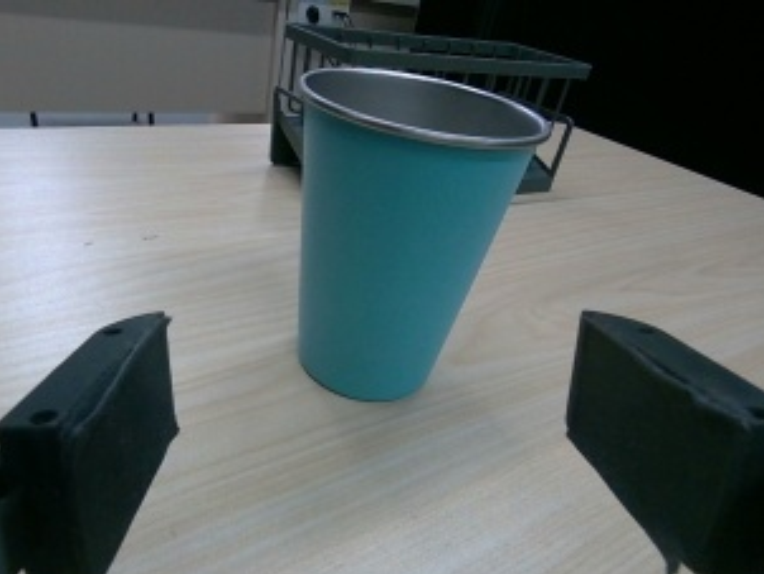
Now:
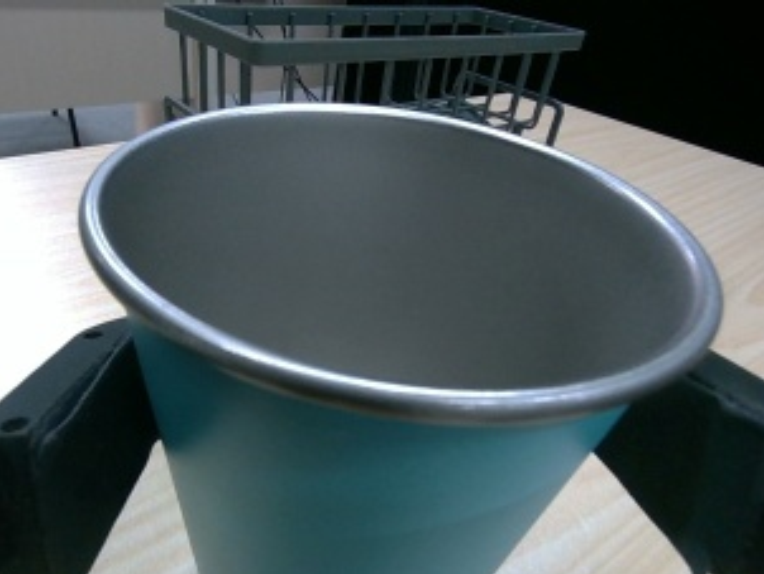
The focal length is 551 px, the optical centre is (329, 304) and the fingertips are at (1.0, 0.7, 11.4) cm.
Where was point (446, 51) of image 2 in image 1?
[485, 69]
